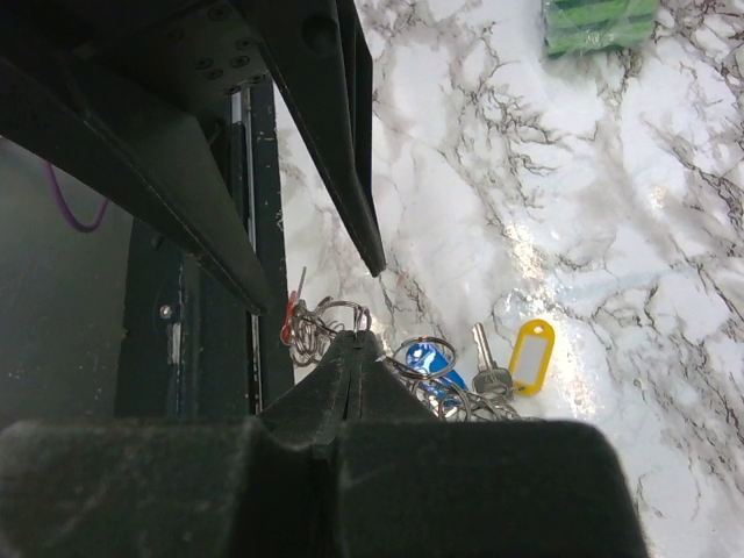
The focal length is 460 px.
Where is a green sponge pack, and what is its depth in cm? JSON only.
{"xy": [579, 26], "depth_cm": 33.3}
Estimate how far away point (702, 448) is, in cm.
23.7
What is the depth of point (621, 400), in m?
0.26
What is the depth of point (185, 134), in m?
0.15
